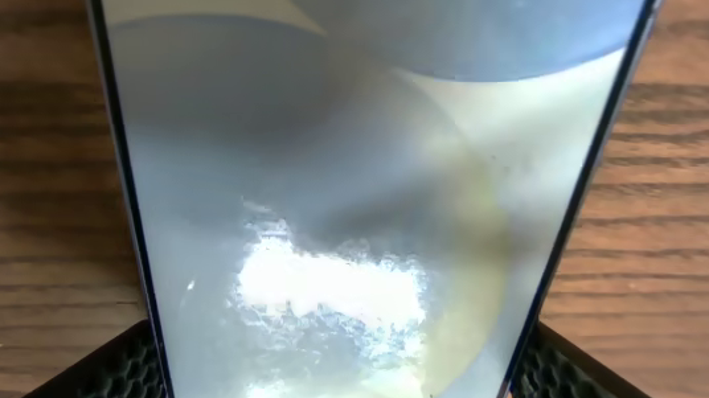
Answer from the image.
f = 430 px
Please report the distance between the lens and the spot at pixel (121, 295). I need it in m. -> I'd say 0.090 meters.
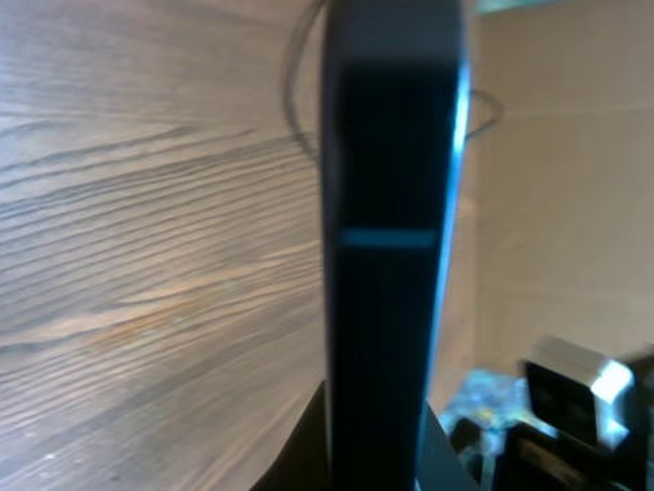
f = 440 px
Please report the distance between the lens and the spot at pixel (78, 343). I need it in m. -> I'd say 0.294 meters.
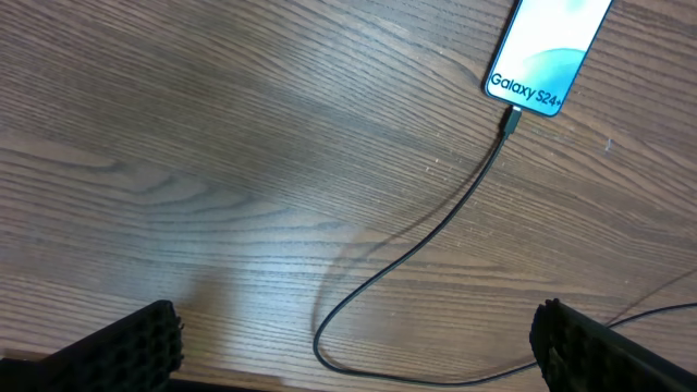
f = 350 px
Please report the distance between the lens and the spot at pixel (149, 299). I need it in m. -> I'd say 0.310 meters.
